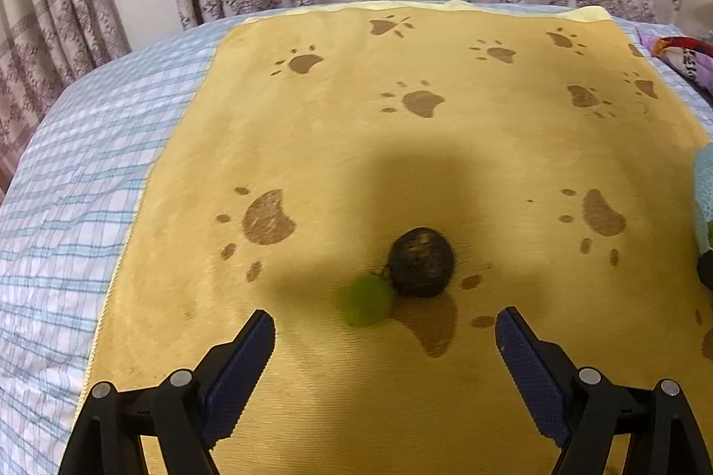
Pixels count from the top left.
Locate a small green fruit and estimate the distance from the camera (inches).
x=363, y=300, 6 in

